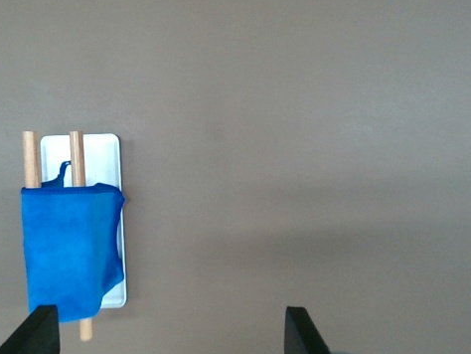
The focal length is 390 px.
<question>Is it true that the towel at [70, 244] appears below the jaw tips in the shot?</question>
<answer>No.</answer>
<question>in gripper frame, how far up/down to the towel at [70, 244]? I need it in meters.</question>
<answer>Down 0.026 m.</answer>
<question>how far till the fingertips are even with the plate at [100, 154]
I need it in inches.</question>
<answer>Approximately 14.3 in.</answer>
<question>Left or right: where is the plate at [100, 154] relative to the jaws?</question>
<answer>Left.</answer>
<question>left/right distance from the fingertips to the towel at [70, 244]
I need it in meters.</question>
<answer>Left 0.128 m.</answer>
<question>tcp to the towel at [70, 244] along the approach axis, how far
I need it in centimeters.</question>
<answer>Approximately 25.7 cm.</answer>
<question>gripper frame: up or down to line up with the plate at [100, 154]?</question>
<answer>Up.</answer>
